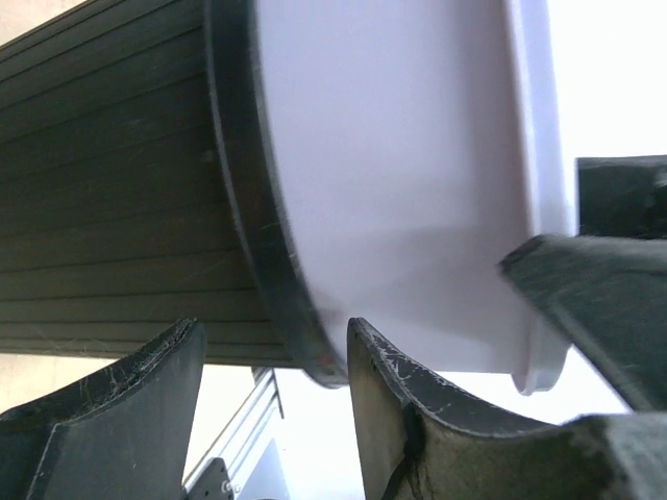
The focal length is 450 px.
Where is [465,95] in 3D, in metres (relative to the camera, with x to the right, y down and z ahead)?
(0.033, -0.039, 0.116)

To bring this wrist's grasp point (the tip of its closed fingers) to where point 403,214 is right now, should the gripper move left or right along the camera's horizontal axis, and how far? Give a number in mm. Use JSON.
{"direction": "right", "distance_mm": 39}

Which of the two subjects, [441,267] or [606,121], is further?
[606,121]

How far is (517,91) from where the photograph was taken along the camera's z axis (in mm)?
112

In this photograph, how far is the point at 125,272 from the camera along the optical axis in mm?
159

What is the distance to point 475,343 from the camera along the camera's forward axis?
0.464 feet

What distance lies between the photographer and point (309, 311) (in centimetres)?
14.4

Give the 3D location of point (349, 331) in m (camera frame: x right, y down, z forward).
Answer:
(0.005, 0.026, 0.142)

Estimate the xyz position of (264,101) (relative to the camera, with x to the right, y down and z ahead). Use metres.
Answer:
(-0.020, -0.042, 0.126)

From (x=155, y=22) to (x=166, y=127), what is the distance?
35 millimetres

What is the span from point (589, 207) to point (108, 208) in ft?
0.545

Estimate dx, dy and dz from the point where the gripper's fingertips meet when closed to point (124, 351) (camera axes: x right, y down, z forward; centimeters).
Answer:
(-6.8, 1.7, 3.4)

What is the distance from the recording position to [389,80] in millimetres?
121

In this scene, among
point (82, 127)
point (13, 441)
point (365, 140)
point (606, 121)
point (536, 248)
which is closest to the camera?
point (13, 441)

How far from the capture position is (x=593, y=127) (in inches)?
22.22

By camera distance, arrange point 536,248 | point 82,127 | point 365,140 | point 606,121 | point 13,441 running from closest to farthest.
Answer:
point 13,441, point 536,248, point 365,140, point 82,127, point 606,121

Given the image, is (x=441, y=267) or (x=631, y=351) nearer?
(x=631, y=351)

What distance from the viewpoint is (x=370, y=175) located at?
0.418 ft

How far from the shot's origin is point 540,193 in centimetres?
11.7

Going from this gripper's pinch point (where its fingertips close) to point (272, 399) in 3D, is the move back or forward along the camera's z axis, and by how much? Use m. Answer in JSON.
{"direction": "forward", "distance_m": 0.583}

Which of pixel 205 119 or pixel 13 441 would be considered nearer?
pixel 13 441

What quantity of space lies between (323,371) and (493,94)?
10.1 cm

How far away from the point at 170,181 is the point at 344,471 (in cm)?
72.2

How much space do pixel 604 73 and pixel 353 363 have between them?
0.564 metres

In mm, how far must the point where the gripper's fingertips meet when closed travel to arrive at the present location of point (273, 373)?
634

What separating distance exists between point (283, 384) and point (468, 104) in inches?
27.30

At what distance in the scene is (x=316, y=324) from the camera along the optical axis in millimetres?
147
